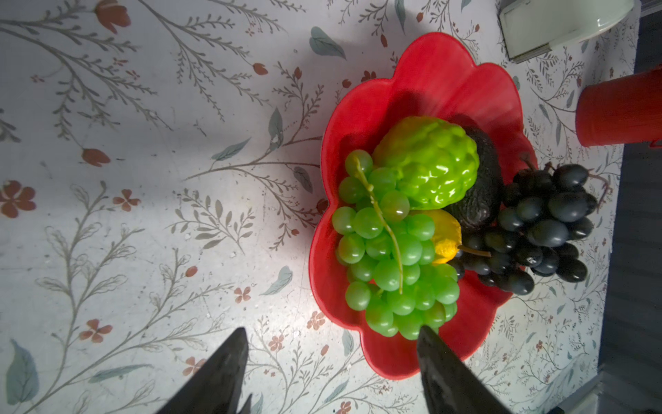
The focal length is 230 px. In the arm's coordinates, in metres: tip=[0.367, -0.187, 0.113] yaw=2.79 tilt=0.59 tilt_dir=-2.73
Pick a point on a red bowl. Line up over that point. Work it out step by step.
Red bowl: at (438, 85)
Where the gripper would land: (274, 268)
Error right in the image ~ 0.132 m
Error up in the image ~ 0.138 m
Image right, in the arm's axes = (cos(yaw), sin(yaw)) = (cos(2.79), sin(2.79)) = (-0.939, 0.344)
Image up, in the arm's axes = (-sin(yaw), cos(yaw)) = (-0.344, -0.939)
Move = error right * image right + error up * image up = 0.132 * (-0.939, 0.344) + 0.138 * (-0.344, -0.939) = (-0.171, -0.084) m
New position = tip + move = (0.367, -0.187) + (-0.171, -0.084) = (0.196, -0.271) m
Distance to move = sqrt((-0.171)**2 + (-0.084)**2) = 0.191 m
Lined up before moving (within 0.02 m)? 0.191 >= 0.02, so no
